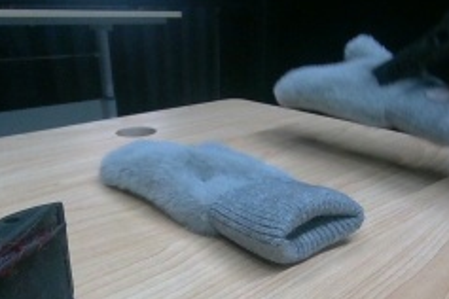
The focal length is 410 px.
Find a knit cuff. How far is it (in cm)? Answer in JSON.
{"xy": [285, 218], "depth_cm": 23.7}
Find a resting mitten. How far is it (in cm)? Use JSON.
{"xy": [224, 193], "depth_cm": 26.9}
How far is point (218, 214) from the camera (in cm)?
25.6
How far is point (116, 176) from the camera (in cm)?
33.1
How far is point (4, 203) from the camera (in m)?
0.322
